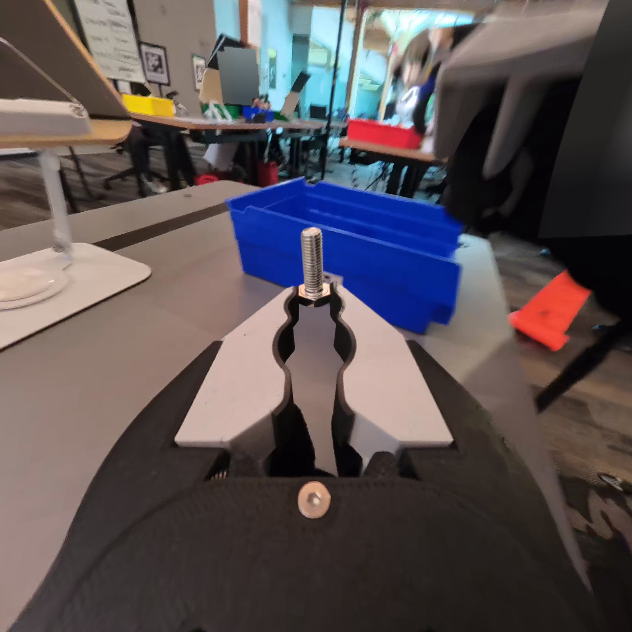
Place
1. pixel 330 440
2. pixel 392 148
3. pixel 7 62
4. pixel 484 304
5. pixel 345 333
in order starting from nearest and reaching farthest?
pixel 345 333 → pixel 330 440 → pixel 7 62 → pixel 484 304 → pixel 392 148

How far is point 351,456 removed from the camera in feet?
0.66

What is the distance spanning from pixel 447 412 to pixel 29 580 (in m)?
0.22

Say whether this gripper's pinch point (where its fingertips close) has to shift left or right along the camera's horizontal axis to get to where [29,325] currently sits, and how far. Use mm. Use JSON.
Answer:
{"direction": "left", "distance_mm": 283}

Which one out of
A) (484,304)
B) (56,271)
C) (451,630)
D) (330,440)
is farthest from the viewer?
(484,304)

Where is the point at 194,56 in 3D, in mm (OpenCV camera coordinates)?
(-1302, -2770, 2830)

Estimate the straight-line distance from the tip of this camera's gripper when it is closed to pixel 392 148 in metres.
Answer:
1.69

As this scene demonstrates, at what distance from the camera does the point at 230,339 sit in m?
0.09

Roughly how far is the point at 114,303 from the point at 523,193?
0.39m

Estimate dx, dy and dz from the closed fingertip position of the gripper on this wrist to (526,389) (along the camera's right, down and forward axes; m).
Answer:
(0.216, 0.091, 0.121)

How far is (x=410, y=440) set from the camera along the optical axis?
63 mm

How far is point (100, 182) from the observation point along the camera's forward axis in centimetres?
289.9

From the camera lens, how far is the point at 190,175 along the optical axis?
8.393 ft

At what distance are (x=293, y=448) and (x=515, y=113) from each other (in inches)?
8.99

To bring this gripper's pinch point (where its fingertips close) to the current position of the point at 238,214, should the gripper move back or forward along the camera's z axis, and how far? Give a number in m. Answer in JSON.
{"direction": "forward", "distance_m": 0.179}

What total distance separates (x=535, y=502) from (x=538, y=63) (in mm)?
136

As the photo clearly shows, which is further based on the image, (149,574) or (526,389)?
(526,389)

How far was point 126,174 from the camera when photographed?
2.94 m

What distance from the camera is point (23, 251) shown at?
373mm

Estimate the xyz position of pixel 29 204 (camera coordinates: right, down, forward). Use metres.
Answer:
(-2.398, -0.934, 2.222)

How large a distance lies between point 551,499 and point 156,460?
0.27 metres

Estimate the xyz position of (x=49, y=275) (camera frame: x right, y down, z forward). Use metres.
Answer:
(-0.319, -0.049, 0.317)

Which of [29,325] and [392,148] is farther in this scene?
[392,148]

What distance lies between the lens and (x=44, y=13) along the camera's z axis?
0.28m

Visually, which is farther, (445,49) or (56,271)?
(56,271)

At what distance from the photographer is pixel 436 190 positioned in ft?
11.18

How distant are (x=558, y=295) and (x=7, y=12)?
77.42 inches
